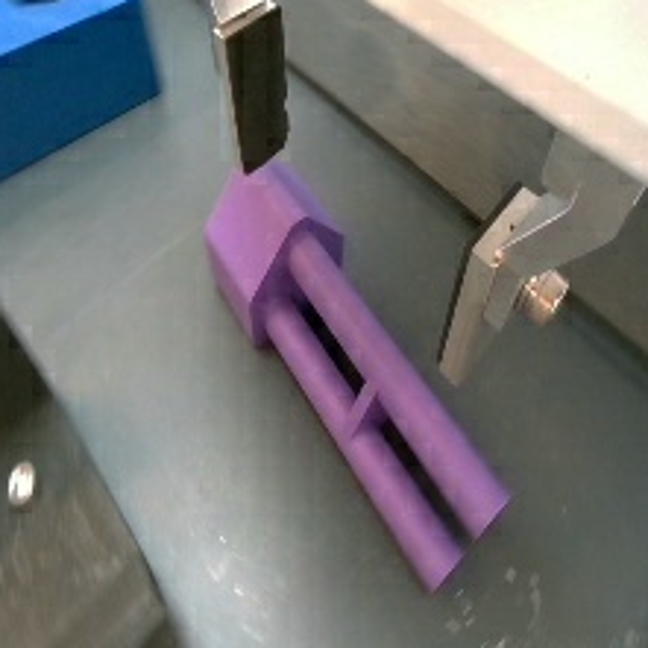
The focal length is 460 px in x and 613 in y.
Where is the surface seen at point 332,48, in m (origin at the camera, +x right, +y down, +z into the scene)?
(0.006, -0.137, 0.302)

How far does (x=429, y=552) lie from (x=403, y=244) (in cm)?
13.0

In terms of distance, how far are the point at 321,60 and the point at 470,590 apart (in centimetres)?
25.7

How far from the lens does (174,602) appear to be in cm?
16.5

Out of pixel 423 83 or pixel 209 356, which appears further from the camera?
pixel 423 83

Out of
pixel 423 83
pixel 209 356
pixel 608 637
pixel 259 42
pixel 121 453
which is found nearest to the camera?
pixel 259 42

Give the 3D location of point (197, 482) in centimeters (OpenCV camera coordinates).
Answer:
(-5.1, 4.8, 18.6)

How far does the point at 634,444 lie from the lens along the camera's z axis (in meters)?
0.20

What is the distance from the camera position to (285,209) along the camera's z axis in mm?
190

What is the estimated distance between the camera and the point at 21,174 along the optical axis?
27.4cm

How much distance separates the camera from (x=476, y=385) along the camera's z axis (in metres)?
0.21

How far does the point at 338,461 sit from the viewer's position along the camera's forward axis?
0.19 meters

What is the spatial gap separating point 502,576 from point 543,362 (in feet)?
0.27

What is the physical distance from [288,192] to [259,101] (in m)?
0.06

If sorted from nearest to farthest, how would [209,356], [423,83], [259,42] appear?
[259,42] → [209,356] → [423,83]

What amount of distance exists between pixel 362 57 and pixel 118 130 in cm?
16.0

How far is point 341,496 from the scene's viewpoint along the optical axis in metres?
0.18

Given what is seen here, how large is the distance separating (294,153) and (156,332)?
0.12 meters

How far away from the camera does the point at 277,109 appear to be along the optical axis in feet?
0.46

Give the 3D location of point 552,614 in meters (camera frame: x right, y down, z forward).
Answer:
(0.084, 0.080, 0.165)

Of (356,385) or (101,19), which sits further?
(101,19)

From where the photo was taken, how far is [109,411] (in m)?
0.20

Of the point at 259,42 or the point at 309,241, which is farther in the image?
the point at 309,241
